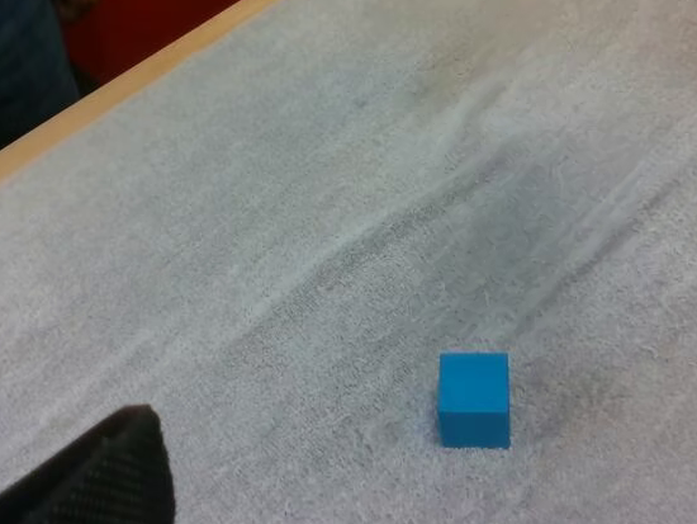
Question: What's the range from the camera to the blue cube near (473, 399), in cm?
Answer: About 42.5 cm

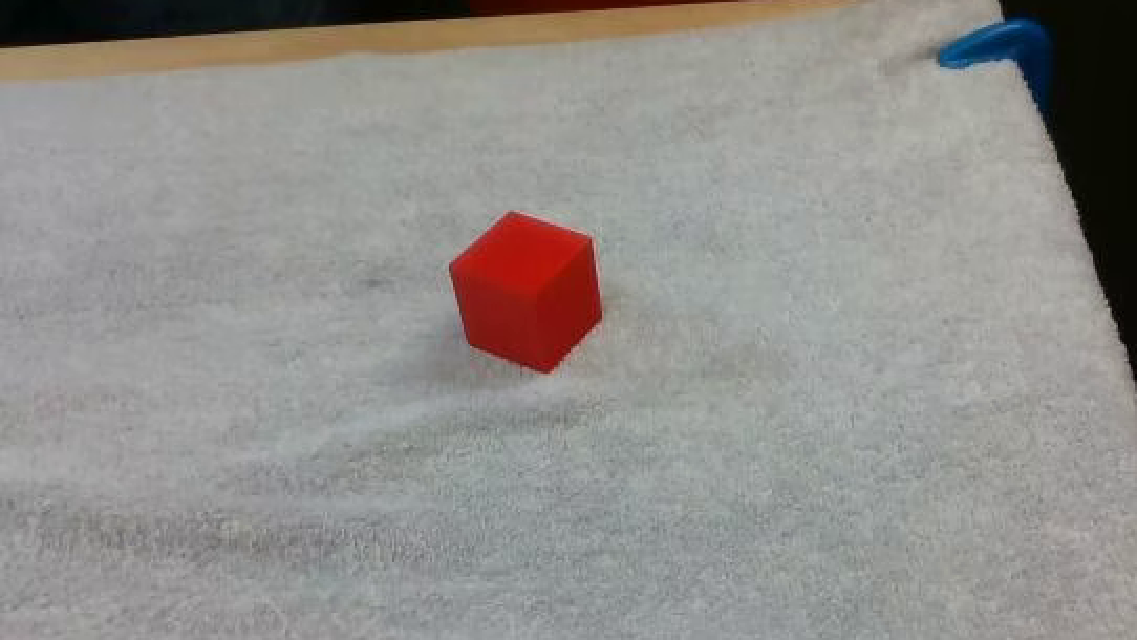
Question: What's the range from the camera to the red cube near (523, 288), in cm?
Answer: About 46.5 cm

